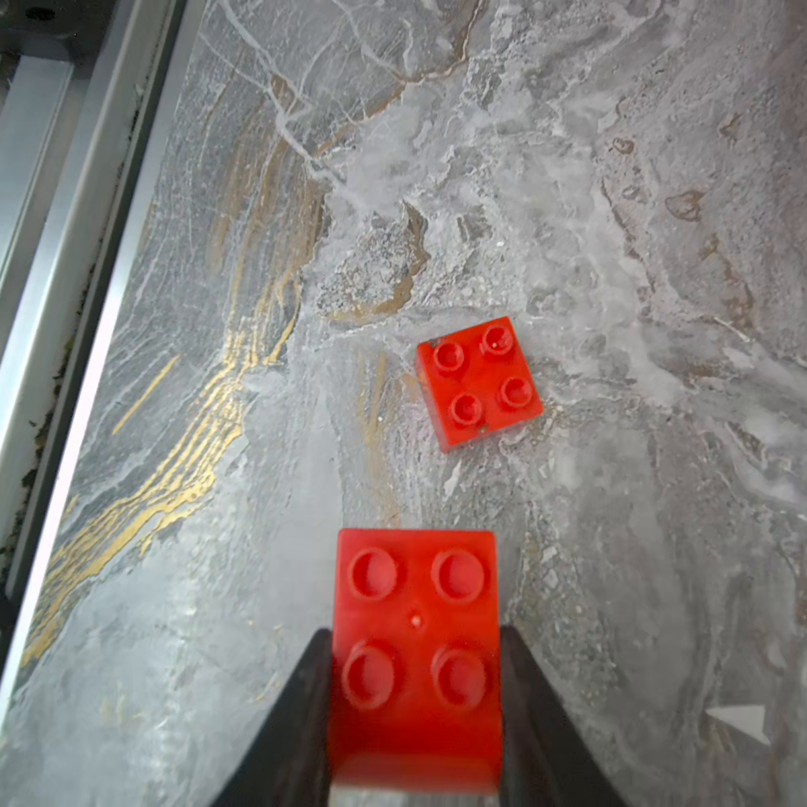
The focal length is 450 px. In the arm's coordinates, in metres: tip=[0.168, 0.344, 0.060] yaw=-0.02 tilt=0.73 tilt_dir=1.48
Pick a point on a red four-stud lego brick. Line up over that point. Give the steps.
Red four-stud lego brick: pixel (414, 629)
Spot straight below the gripper: (422, 655)
Offset right in the image ≈ -0.002 m
Offset up in the image ≈ 0.007 m
Image right, in the arm's axes = (cos(yaw), sin(yaw)) = (cos(-0.02), sin(-0.02)) = (1.000, -0.020)
Image up, in the arm's axes = (-sin(yaw), cos(yaw)) = (0.020, 1.000)
Move = offset right × image right + offset up × image up = -0.002 × (1.000, -0.020) + 0.007 × (0.020, 1.000) = (-0.002, 0.007) m
Target = tip + move = (0.168, 0.344) + (-0.002, 0.007) = (0.166, 0.351) m
Length of the move = √((-0.002)² + 0.007²) = 0.007 m
Lined up already (within 0.02 m)? 0.007 < 0.02, so yes
